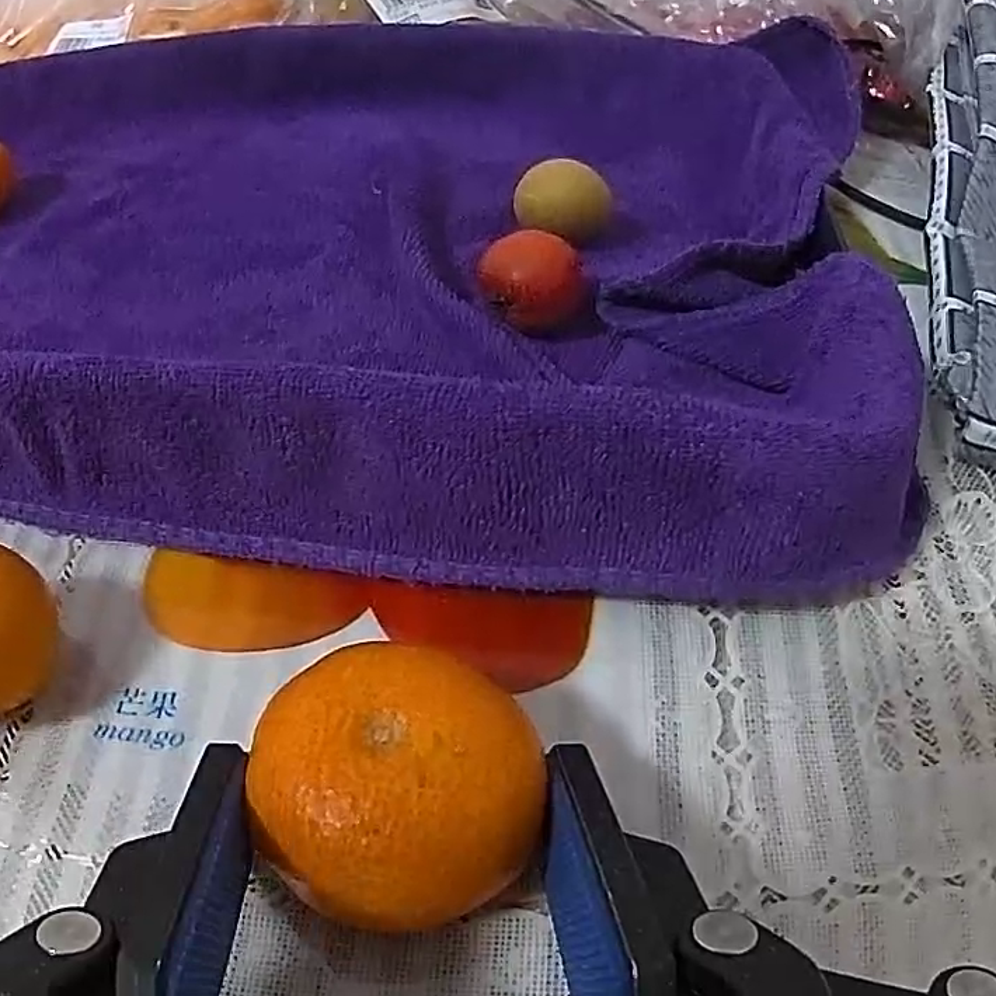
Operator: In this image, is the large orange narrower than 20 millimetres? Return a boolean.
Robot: false
